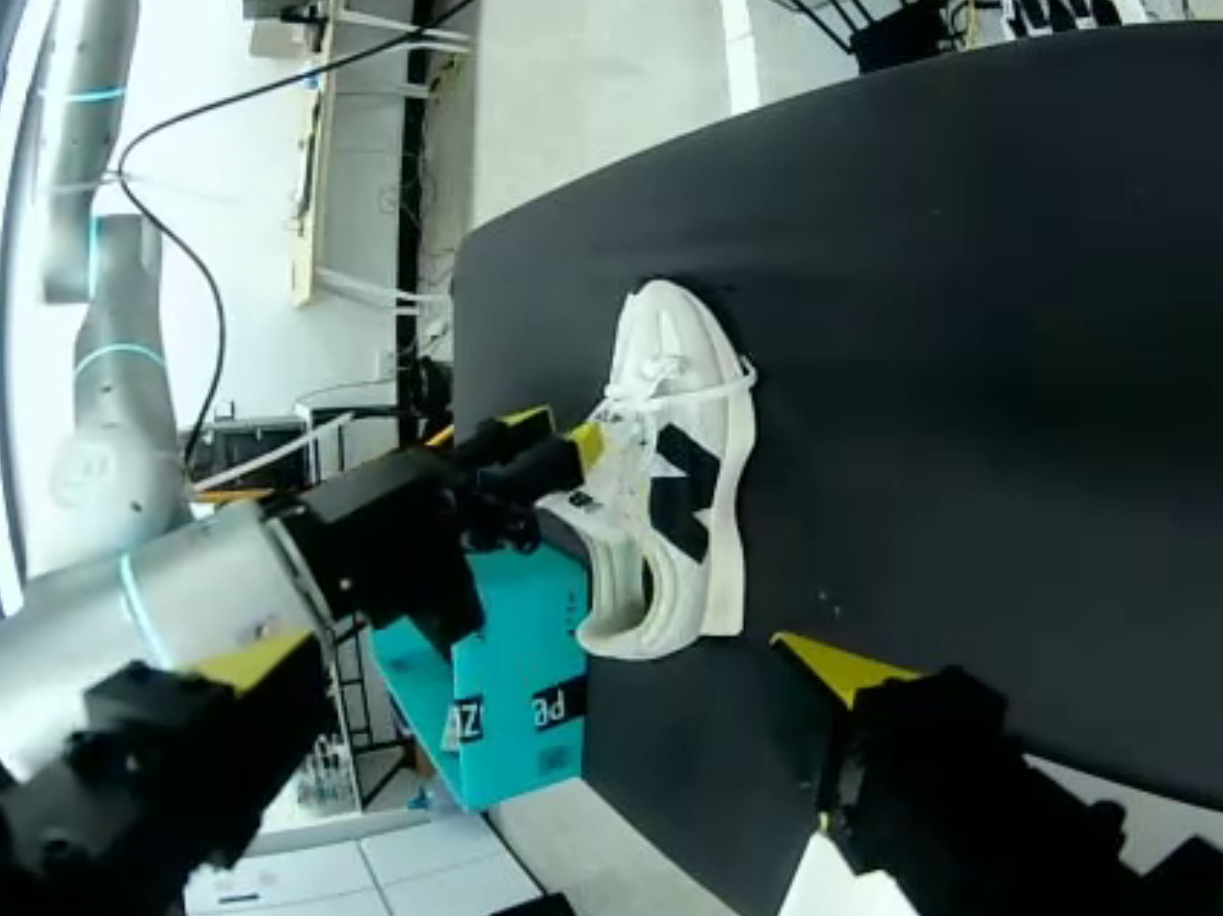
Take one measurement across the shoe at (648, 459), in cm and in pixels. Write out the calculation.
Physical span: about 27.8 cm
Edge pixels: (637, 656), (658, 281)
Span in pixels = sqrt((658 - 637)^2 + (656 - 281)^2) = 376 px
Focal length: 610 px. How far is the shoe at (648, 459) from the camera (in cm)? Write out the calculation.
Depth = focal length * physical span / span in pixels = 610 * 27.8 / 376 = 45.1 cm
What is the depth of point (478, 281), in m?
0.854
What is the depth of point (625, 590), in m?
0.453
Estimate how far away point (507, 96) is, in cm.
235.9
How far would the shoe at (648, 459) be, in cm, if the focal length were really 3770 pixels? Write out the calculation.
Depth = focal length * physical span / span in pixels = 3770 * 27.8 / 376 = 278.7 cm
